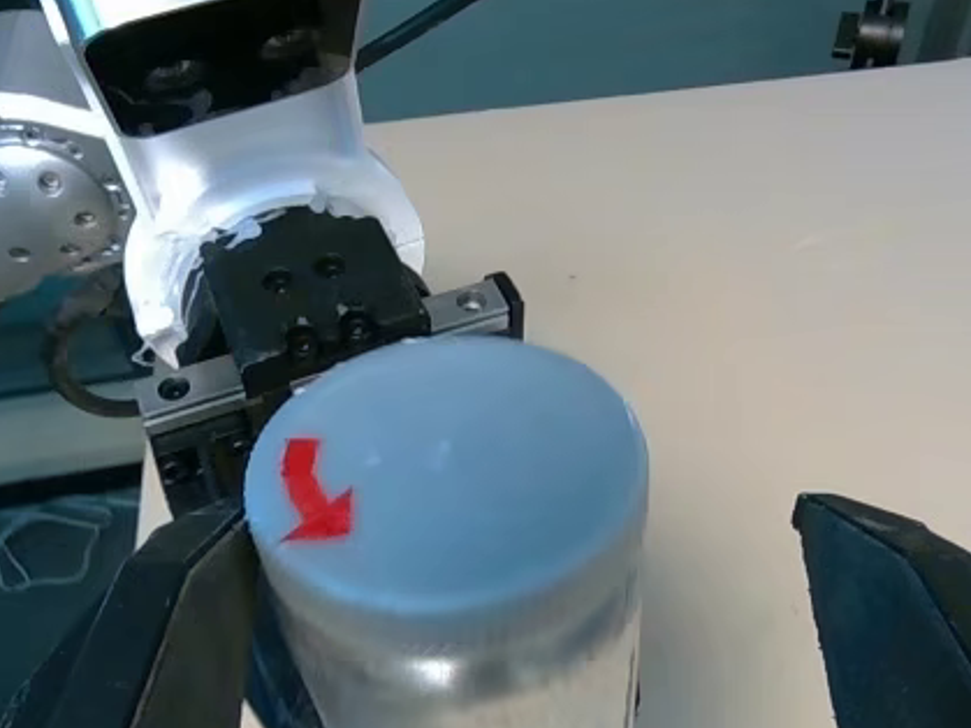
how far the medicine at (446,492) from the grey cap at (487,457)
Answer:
Estimated: 0.8 centimetres.
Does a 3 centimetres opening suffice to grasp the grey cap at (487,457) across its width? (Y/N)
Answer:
N.
